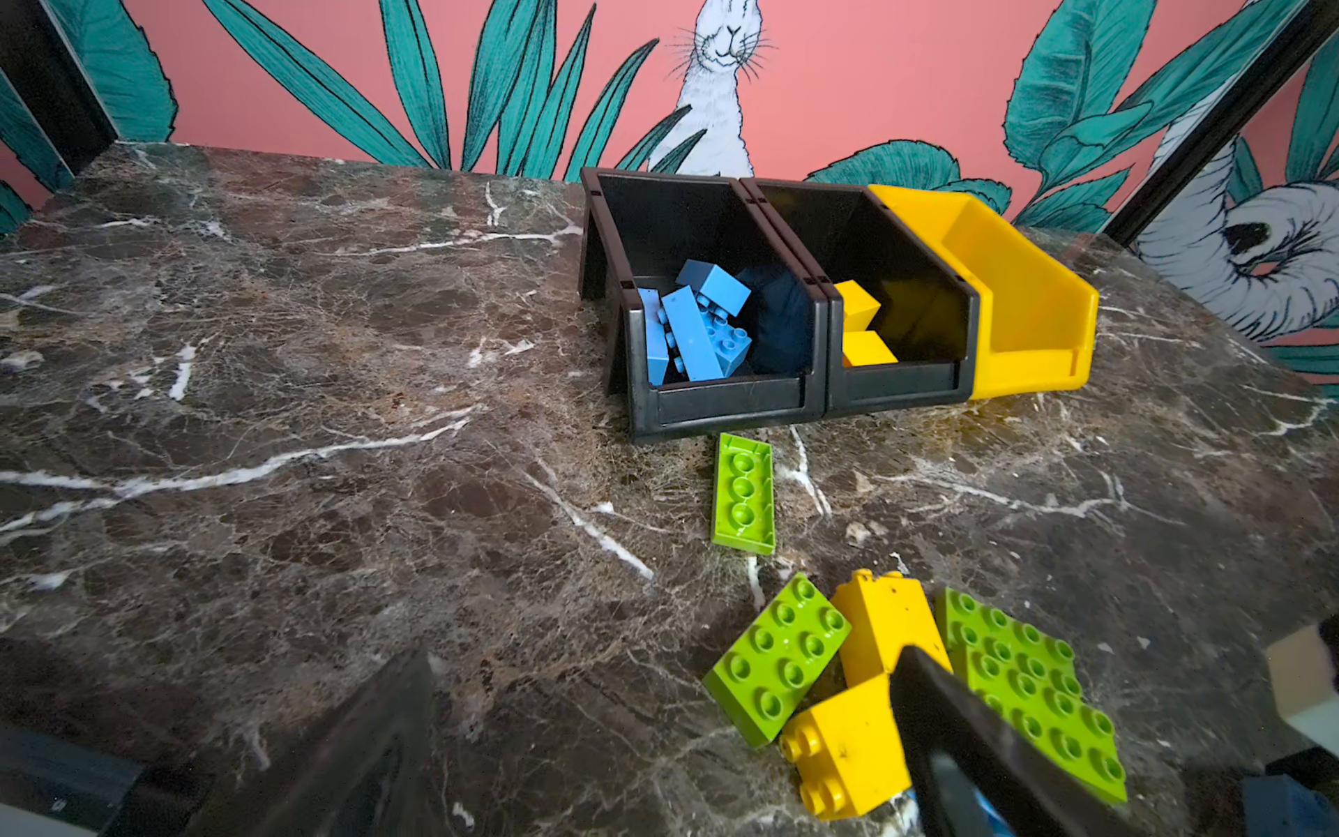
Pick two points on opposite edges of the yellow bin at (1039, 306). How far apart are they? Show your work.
Physical size ≈ 18.5 cm
Edge pixels: (960, 193), (1056, 389)
Size in pixels = √((1056 − 960)² + (389 − 193)²) = 218 px
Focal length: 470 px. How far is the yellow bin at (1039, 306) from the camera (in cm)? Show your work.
Distance from the camera = focal length × physical size / size in pixels = 470 × 18.5 / 218 = 39.9 cm
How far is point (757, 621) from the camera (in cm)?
20.7
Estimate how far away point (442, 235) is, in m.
0.376
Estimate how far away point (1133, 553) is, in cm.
29.8
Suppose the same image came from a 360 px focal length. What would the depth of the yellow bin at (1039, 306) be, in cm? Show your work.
Distance from the camera = focal length × physical size / size in pixels = 360 × 18.5 / 218 = 30.6 cm
